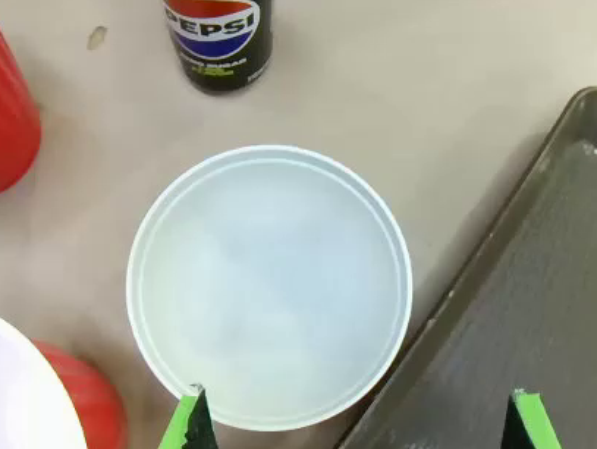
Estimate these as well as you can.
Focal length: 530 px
**Question:** Guess how far point (522,118) is from the lens. Answer in a sentence.
**Answer:** The camera is 28 centimeters from point (522,118).

**Question:** Guess how far point (50,69) is from the lens. Answer in a sentence.
**Answer:** The camera is 27 centimeters from point (50,69).

**Question:** Guess how far point (226,126) is from the lens. Answer in a sentence.
**Answer:** The camera is 27 centimeters from point (226,126).

**Question:** Guess how far point (2,131) is from the lens. Answer in a sentence.
**Answer:** The camera is 21 centimeters from point (2,131).

**Question:** Guess how far point (370,195) is from the lens. Answer in a sentence.
**Answer:** The camera is 21 centimeters from point (370,195).

**Question:** Guess how far point (93,101) is from the lens. Answer in a sentence.
**Answer:** The camera is 27 centimeters from point (93,101).

**Question:** distance point (226,126) and point (370,195)
Answer in a sentence.
**Answer:** They're about 10 centimeters apart.

